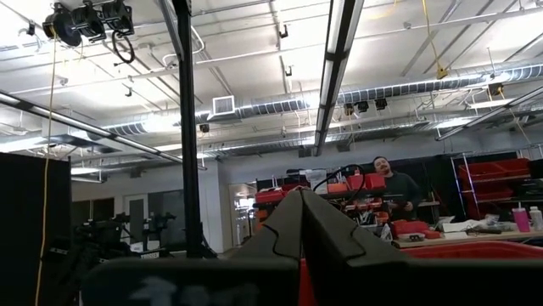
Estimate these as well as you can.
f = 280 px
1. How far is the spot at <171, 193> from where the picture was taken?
It's roughly 473.1 cm from the lens.
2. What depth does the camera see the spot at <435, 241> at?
Maybe 203.1 cm.
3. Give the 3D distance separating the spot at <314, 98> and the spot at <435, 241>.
Around 216.1 cm, point to point.
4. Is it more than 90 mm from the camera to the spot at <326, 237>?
no
